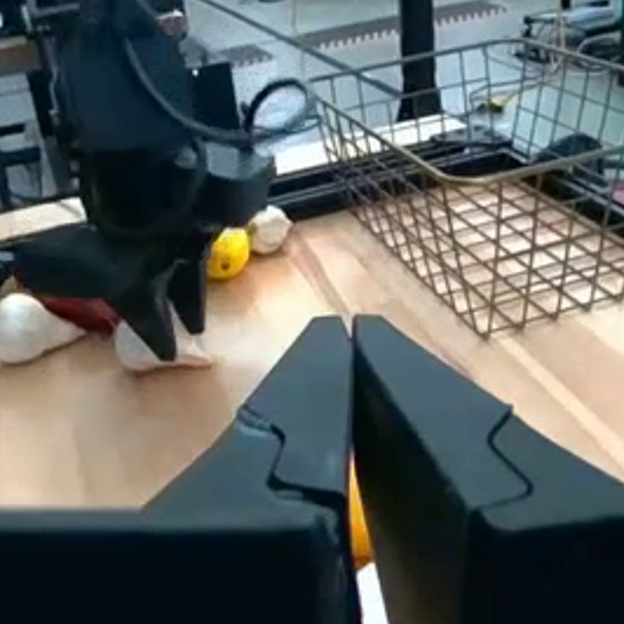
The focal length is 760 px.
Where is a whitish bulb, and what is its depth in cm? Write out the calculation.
Pixel: (24, 334)
Endpoints: (17, 293), (43, 351)
Size in the image = sqrt((43 - 17)^2 + (351 - 293)^2) = 64 px
True size ≈ 4.7 cm
Distance = focal length * true size / size in the image = 760 * 4.7 / 64 = 55.8 cm
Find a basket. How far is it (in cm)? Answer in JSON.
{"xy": [561, 233], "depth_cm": 61.3}
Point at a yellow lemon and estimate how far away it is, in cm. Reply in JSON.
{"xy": [228, 268], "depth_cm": 61.0}
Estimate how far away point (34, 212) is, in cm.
81.5
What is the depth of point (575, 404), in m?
0.430
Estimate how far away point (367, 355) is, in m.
0.091
